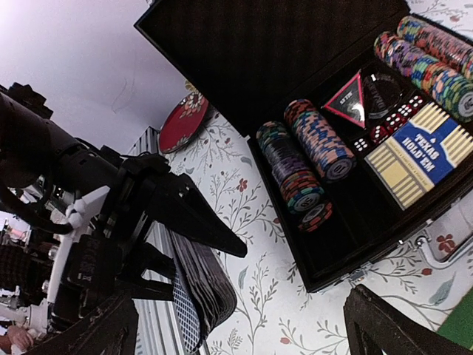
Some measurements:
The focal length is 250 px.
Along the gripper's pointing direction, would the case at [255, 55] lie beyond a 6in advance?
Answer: yes
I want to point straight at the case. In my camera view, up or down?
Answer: up
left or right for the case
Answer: right
